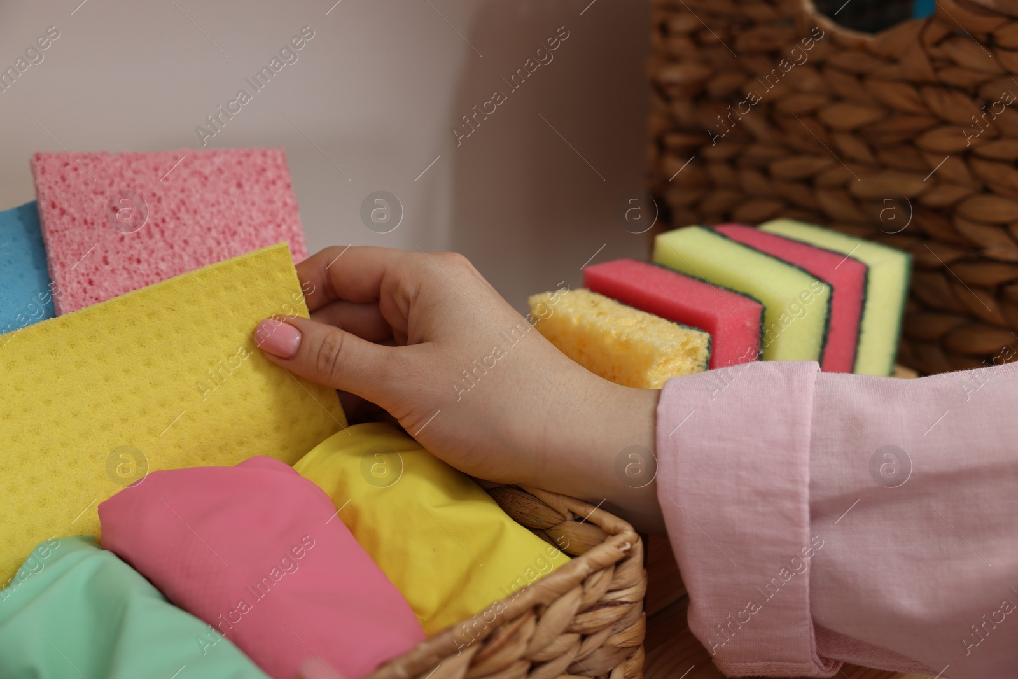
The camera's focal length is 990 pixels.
**Question:** Does the yellow sponge seen at (620, 339) appear closer to the camera than the spot at pixel (559, 447) in this picture? Answer yes or no.
**Answer:** No

**Question:** Does the spot at pixel (801, 566) appear closer to the camera than the pink sponge cloth seen at (158, 216) in this picture? Answer yes or no.
**Answer:** Yes

**Question:** Does the spot at pixel (700, 140) appear closer to the camera than the green sponge seen at (760, 283) in this picture? Answer yes or no.
**Answer:** No

**Question:** How much distance separates the camera from the spot at pixel (688, 107)? Round it. Say it as you would aloud.
**Answer:** Sixty-eight centimetres

**Question:** Distance, the yellow sponge seen at (620, 339) to the green sponge seen at (760, 283)? Round it. Say it as you would aloud.
**Answer:** Ten centimetres

**Question:** Find the real distance, not the image one, between the spot at pixel (801, 566) and the pink sponge cloth seen at (158, 216). Round it. Say it as you would aloud.
**Answer:** Thirty-four centimetres

**Question:** I need the actual distance from the spot at pixel (688, 107) to the spot at pixel (559, 447), not the on-screen one. Round it. Say it as you would aloud.
**Answer:** Thirty-five centimetres

